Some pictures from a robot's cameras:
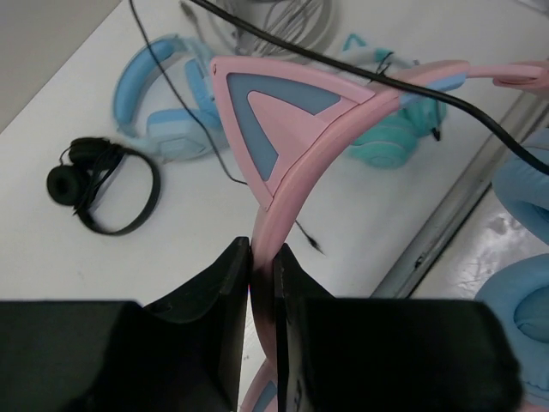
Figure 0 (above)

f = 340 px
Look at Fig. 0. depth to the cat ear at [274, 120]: 113 mm.
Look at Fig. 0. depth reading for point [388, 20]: 566 mm.
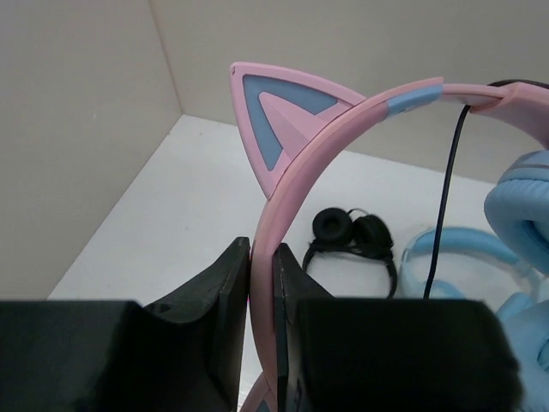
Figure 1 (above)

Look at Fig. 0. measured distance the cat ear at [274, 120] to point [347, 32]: 546 mm.
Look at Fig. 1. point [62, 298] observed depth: 530 mm.
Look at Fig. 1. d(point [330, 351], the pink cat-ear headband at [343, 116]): 112 mm.
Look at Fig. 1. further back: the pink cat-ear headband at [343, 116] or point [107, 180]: Point [107, 180].
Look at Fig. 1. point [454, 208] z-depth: 623 mm.
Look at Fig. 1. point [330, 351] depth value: 32 mm.
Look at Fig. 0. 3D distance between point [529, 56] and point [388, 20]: 224 mm.
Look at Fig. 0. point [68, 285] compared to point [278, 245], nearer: Point [278, 245].
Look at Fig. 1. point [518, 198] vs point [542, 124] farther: Point [518, 198].
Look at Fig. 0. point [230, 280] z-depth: 98 mm.
